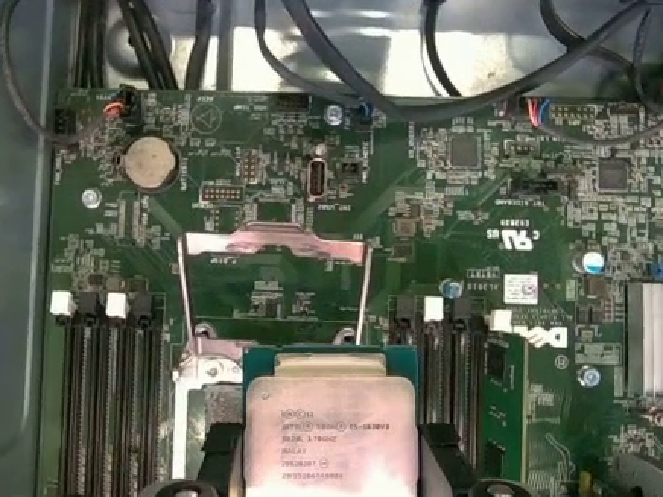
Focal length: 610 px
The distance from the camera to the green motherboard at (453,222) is 237mm.
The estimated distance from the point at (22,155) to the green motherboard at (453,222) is 163mm.
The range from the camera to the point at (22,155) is 210mm.
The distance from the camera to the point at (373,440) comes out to 153mm.
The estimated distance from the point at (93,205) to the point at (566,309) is 188mm.
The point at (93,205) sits 231mm from the camera.
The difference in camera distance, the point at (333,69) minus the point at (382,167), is -45mm.
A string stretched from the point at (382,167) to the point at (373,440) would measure 115mm.
